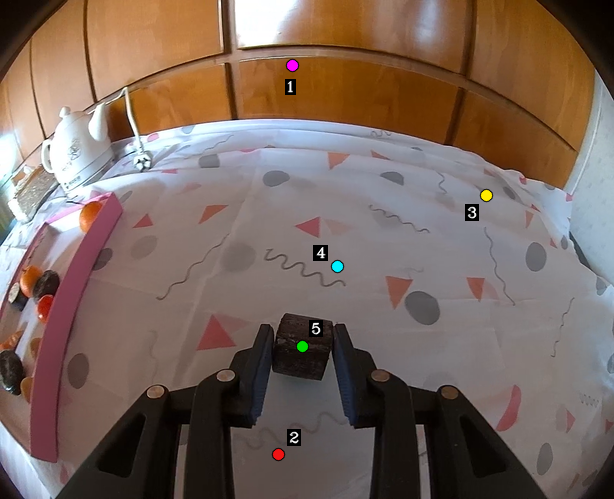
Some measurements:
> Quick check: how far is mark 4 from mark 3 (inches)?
9.3
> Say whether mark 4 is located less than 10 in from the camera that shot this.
Yes.
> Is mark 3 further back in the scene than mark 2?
Yes.
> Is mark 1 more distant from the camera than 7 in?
Yes.
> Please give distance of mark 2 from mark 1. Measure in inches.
17.9
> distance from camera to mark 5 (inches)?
4.3
